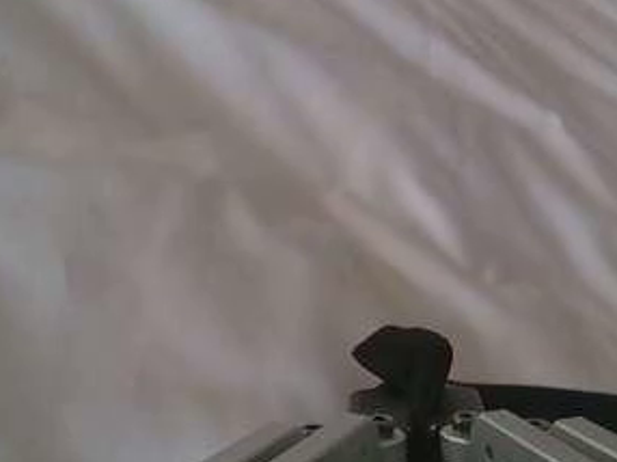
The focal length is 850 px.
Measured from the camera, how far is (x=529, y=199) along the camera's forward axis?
1.188ft

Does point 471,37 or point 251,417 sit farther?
point 471,37

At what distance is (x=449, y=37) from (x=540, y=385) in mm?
248

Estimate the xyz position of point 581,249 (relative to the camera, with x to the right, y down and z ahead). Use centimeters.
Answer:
(11.4, 0.8, 34.8)

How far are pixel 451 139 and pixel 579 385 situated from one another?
0.136 m

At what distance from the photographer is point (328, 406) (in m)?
0.227

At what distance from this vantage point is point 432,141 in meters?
0.368

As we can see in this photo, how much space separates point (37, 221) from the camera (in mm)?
248

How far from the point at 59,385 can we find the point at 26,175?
0.081 metres

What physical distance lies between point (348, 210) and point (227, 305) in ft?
0.283

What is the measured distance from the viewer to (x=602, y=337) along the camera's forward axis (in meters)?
0.308

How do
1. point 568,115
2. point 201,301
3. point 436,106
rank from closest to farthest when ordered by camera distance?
1. point 201,301
2. point 436,106
3. point 568,115

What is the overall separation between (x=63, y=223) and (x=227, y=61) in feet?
0.466

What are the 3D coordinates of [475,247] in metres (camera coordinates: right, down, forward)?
(0.064, 0.006, 0.323)

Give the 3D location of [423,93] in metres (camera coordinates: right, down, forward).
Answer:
(0.055, -0.065, 0.399)

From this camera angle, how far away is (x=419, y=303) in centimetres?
28.2

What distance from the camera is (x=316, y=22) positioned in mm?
421

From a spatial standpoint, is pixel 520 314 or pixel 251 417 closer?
pixel 251 417

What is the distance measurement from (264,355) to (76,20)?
0.628ft

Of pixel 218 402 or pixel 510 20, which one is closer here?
pixel 218 402

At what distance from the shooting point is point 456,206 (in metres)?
0.338

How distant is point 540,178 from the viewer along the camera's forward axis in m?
0.378

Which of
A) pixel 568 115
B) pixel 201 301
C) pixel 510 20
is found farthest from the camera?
pixel 510 20
